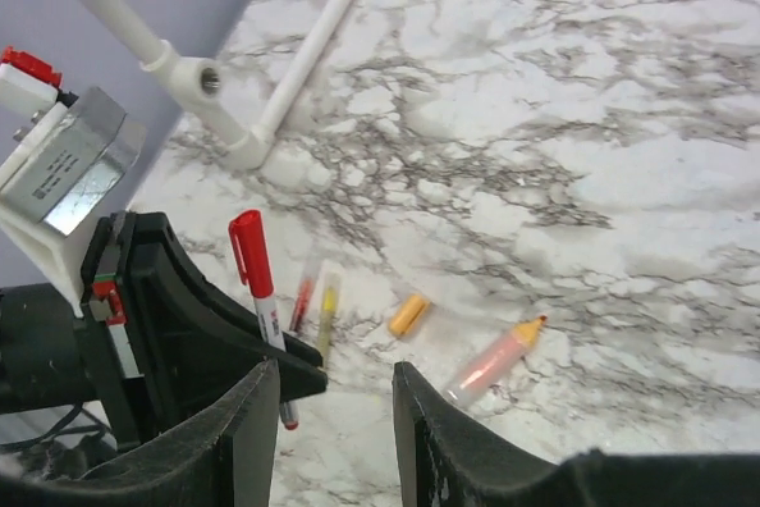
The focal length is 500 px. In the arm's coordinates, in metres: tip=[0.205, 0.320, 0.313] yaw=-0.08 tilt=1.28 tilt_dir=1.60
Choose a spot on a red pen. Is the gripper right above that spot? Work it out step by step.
Red pen: at (303, 304)
Where the gripper would land: (479, 463)
Error right in the image: about -0.157 m
Error up in the image: about 0.162 m
Image right, in the arm's axes = (cos(yaw), sin(yaw)) = (cos(-0.08), sin(-0.08)) = (0.997, -0.080)
Image up, in the arm's axes = (-sin(yaw), cos(yaw)) = (0.080, 0.997)
Move = error right * image right + error up * image up = -0.157 * (0.997, -0.080) + 0.162 * (0.080, 0.997) = (-0.144, 0.174) m
Goal = tip + move = (0.205, 0.320) + (-0.144, 0.174) = (0.061, 0.494) m
Length of the move = sqrt((-0.144)^2 + 0.174^2) = 0.226 m
Lined up (within 0.02 m)? 0.226 >= 0.02, so no
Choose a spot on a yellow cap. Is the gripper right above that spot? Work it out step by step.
Yellow cap: at (410, 314)
Where the gripper would land: (479, 463)
Error right in the image: about -0.044 m
Error up in the image: about 0.128 m
Image right, in the arm's axes = (cos(yaw), sin(yaw)) = (cos(-0.08), sin(-0.08)) = (0.997, -0.080)
Image up, in the arm's axes = (-sin(yaw), cos(yaw)) = (0.080, 0.997)
Move = error right * image right + error up * image up = -0.044 * (0.997, -0.080) + 0.128 * (0.080, 0.997) = (-0.034, 0.131) m
Goal = tip + move = (0.205, 0.320) + (-0.034, 0.131) = (0.171, 0.451) m
Length of the move = sqrt((-0.034)^2 + 0.131^2) = 0.135 m
Lined up (within 0.02 m)? 0.135 >= 0.02, so no
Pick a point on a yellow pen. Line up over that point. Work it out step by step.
Yellow pen: at (326, 313)
Where the gripper would land: (479, 463)
Error right in the image: about -0.131 m
Error up in the image: about 0.148 m
Image right, in the arm's axes = (cos(yaw), sin(yaw)) = (cos(-0.08), sin(-0.08)) = (0.997, -0.080)
Image up, in the arm's axes = (-sin(yaw), cos(yaw)) = (0.080, 0.997)
Move = error right * image right + error up * image up = -0.131 * (0.997, -0.080) + 0.148 * (0.080, 0.997) = (-0.119, 0.158) m
Goal = tip + move = (0.205, 0.320) + (-0.119, 0.158) = (0.086, 0.478) m
Length of the move = sqrt((-0.119)^2 + 0.158^2) = 0.198 m
Lined up before moving (within 0.02 m)? 0.198 >= 0.02, so no
